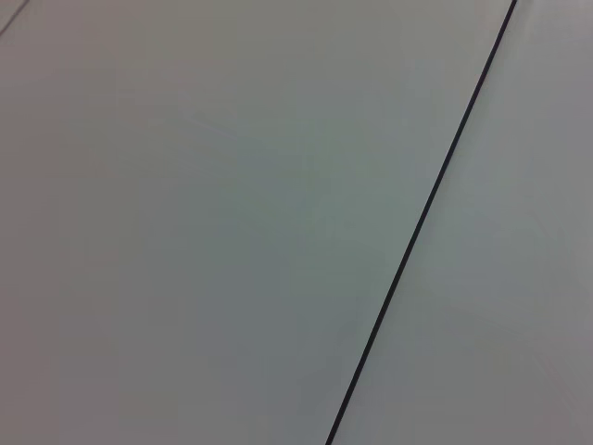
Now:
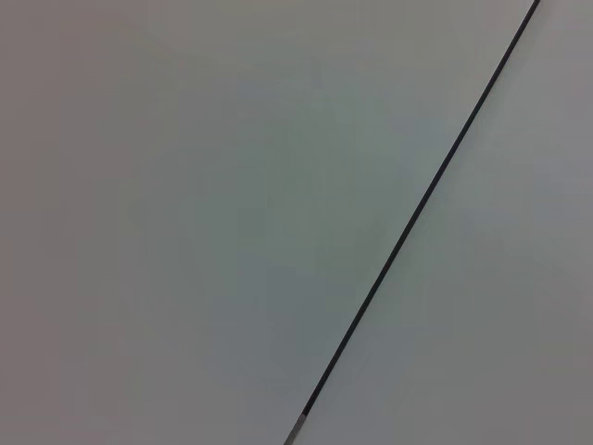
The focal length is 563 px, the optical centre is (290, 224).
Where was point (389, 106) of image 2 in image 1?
[354, 196]
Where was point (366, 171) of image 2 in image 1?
[339, 258]
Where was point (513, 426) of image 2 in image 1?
out of view
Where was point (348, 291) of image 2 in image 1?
[334, 376]
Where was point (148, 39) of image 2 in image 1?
[126, 155]
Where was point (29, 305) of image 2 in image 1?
[26, 423]
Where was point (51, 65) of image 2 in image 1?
[35, 188]
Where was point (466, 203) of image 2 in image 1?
[435, 280]
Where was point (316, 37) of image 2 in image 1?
[281, 139]
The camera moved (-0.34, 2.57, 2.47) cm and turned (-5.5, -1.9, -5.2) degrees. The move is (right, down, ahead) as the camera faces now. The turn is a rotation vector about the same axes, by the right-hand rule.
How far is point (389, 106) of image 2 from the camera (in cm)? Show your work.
Match in image 1: (354, 196)
Lens distortion: small
With the camera's turn undone = (354, 196) rotated by (5.5, 1.9, 5.2) degrees = (378, 148)
Parallax in y = 148 - 106 = 42 px
Pixels from centre = 148 - 224 = -76 px
Depth = (focal length * move down - pixels from centre * move ahead) / parallax = (563 * 2.57 - (-76) * 2.47) / 42 = (1446.91 - (-187.72)) / 42 = 1634.63 / 42 = 38.9 cm
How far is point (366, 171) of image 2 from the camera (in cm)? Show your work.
Match in image 1: (339, 258)
Lens distortion: small
With the camera's turn undone = (339, 258) rotated by (5.5, 1.9, 5.2) degrees = (357, 209)
Parallax in y = 209 - 171 = 38 px
Pixels from centre = 209 - 224 = -15 px
Depth = (focal length * move down - pixels from centre * move ahead) / parallax = (563 * 2.57 - (-15) * 2.47) / 38 = (1446.91 - (-37.05)) / 38 = 1483.96 / 38 = 39.1 cm
